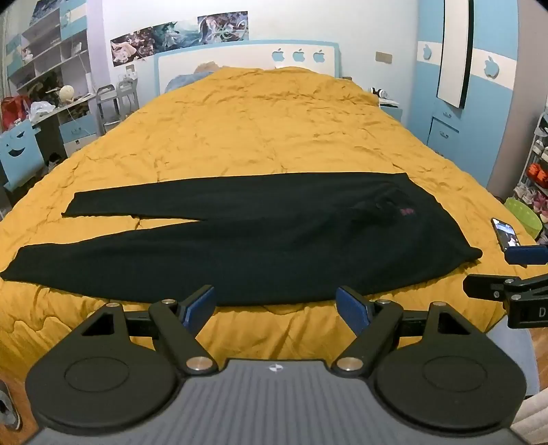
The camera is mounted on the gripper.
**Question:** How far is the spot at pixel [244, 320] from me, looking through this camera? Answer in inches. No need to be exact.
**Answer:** 12in.

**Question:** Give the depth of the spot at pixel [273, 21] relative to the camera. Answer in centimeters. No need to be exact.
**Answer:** 152cm.

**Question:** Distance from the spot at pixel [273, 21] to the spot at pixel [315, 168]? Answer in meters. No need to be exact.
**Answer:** 1.70m.

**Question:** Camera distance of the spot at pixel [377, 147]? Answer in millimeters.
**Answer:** 786mm.

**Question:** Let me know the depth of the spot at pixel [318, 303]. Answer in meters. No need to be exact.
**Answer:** 0.32m.

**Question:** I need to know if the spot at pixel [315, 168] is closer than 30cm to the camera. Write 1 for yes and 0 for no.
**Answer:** 0

